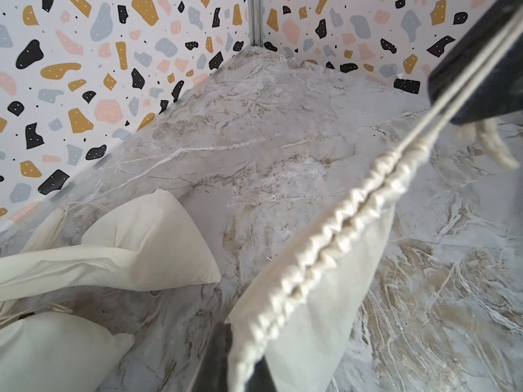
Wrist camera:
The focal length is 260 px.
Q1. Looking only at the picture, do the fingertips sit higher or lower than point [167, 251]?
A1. lower

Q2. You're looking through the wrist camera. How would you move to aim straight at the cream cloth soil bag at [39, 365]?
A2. left: 0.193 meters, down: 0.174 meters

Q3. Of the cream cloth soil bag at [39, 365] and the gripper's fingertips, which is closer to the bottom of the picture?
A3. the cream cloth soil bag at [39, 365]

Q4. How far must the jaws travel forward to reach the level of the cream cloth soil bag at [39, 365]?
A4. 0.093 meters

